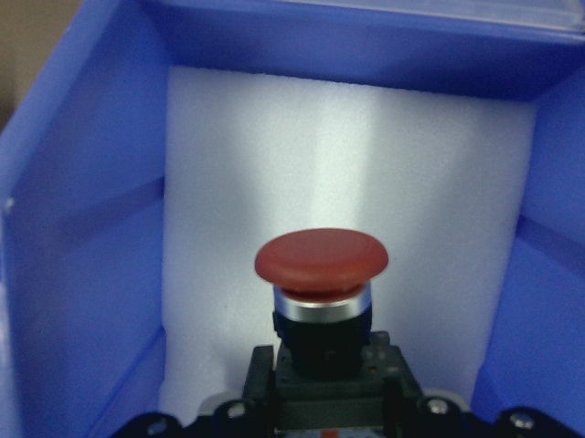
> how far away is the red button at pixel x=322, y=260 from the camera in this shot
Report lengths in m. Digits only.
0.128
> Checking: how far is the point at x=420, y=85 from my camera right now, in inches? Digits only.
7.8
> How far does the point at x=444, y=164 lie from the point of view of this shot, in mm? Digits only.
207
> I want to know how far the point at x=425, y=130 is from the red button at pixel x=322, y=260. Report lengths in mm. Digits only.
109
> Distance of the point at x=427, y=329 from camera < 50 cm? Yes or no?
yes
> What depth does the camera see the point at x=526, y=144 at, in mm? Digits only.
203
